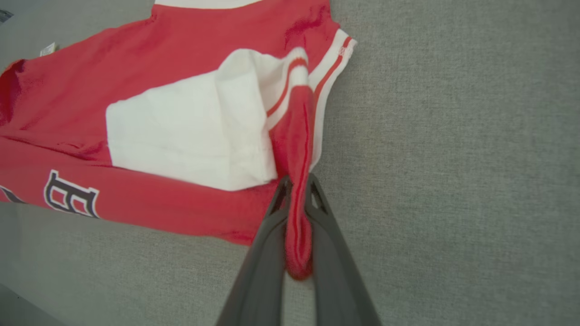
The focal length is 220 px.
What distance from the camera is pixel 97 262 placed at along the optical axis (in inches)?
8.07

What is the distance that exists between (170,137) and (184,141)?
0.011 m

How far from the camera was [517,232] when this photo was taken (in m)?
0.124

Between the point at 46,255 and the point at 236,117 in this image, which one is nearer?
the point at 236,117

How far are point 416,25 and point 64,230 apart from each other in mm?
370

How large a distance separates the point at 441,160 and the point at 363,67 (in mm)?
81

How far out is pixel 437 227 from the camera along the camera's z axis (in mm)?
134

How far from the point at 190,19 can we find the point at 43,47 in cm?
26.9

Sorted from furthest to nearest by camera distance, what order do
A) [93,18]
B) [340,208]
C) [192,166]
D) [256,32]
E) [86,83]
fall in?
[93,18] → [86,83] → [256,32] → [340,208] → [192,166]

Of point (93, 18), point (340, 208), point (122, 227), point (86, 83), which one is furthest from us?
point (93, 18)

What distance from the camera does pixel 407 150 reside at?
0.144m

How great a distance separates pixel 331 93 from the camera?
0.162 metres

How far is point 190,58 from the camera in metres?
0.190

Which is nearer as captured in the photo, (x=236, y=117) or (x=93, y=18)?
(x=236, y=117)

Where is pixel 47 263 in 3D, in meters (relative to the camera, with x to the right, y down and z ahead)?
(-0.267, 0.112, 0.232)

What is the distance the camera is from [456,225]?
0.132 m

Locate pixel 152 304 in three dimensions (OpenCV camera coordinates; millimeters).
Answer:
(-117, 121, 185)

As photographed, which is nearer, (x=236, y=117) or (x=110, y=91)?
(x=236, y=117)

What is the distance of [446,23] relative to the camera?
14.9 centimetres

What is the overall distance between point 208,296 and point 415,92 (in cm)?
21.0

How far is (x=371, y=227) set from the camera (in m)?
0.143

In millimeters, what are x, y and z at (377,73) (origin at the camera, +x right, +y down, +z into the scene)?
(61, -62, 156)

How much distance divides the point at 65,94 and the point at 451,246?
1.198 ft
